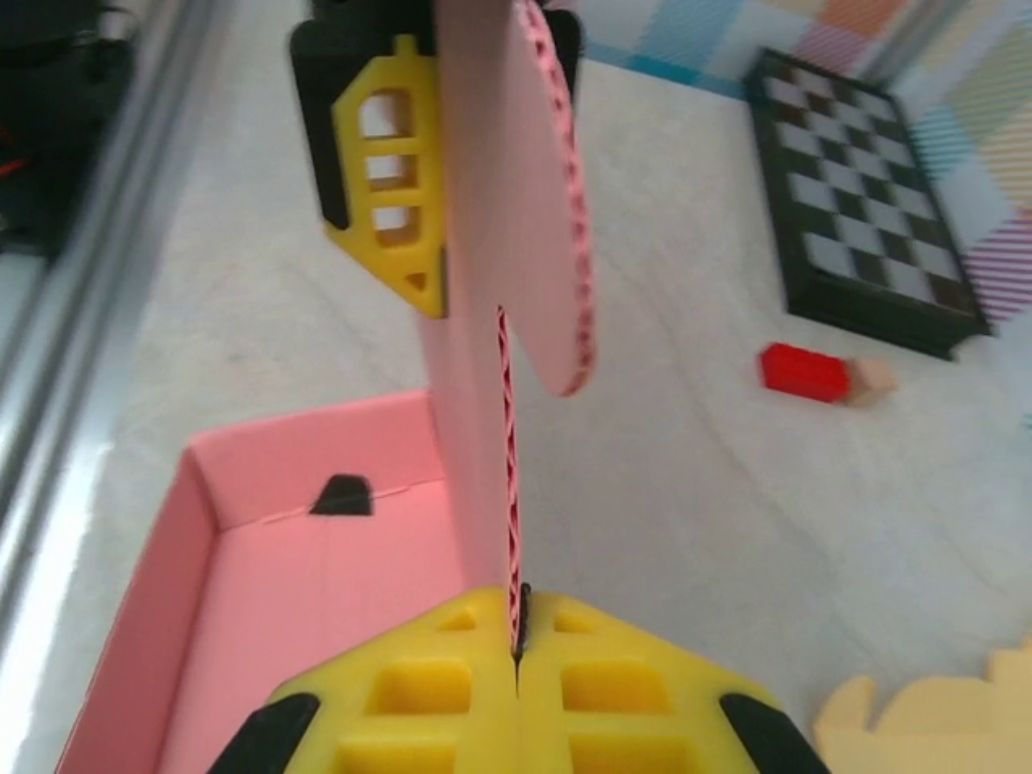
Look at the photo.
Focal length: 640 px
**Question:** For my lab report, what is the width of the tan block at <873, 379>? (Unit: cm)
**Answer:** 3.5

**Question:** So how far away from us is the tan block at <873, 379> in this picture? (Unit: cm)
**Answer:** 47.9

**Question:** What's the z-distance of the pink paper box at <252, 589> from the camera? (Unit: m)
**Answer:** 0.231

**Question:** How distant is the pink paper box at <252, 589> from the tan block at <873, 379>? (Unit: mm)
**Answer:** 454

